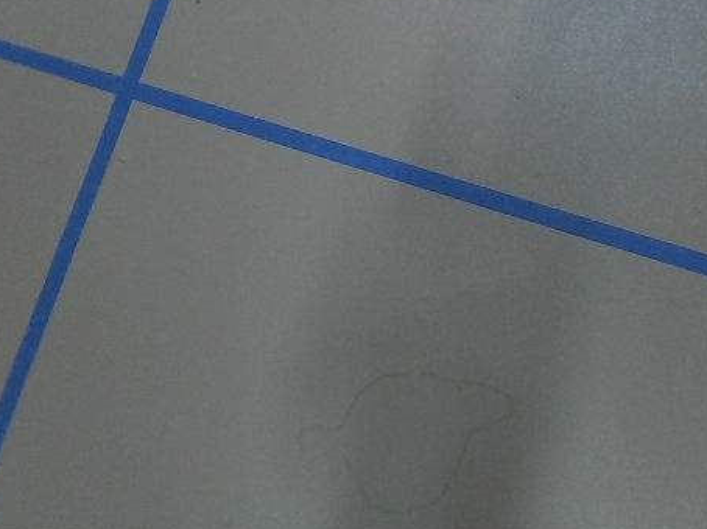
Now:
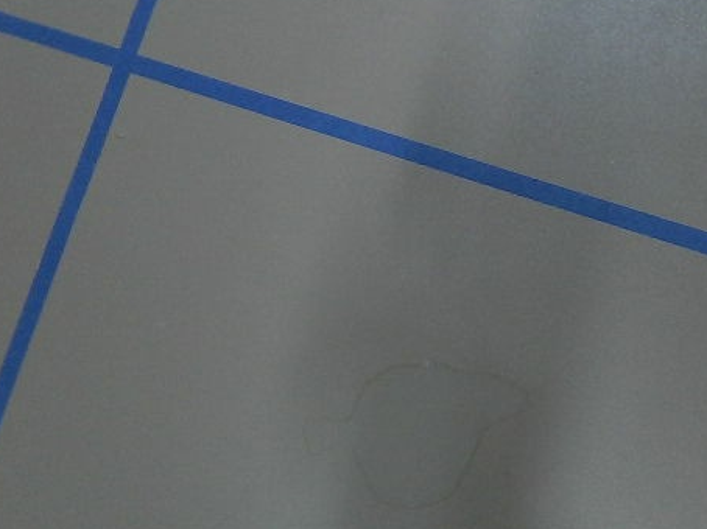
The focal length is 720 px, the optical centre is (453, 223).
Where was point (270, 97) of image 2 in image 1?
[266, 122]
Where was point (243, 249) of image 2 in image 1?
[240, 267]
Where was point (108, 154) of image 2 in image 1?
[110, 177]
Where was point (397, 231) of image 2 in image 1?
[387, 247]
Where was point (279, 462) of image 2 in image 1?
[275, 471]
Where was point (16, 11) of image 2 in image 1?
[22, 42]
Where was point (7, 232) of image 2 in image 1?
[12, 252]
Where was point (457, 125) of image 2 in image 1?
[443, 147]
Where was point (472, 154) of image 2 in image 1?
[458, 175]
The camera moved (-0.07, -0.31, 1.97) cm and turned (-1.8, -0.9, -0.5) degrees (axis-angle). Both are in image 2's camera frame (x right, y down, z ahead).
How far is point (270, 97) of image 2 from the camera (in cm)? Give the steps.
Same point in image 1: (266, 122)
Lens distortion: small
With the camera's turn undone = (266, 122) rotated by (1.8, 0.9, 0.5) degrees = (278, 98)
Shift in x = 278 - 270 = 8 px, too small to triangulate
Estimated depth ≈ 35.9 cm
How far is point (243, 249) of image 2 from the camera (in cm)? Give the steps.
Same point in image 1: (240, 267)
Lens distortion: small
With the camera's turn undone = (240, 267) rotated by (1.8, 0.9, 0.5) degrees = (252, 242)
Shift in x = 252 - 243 = 9 px, too small to triangulate
Estimated depth ≈ 35.4 cm
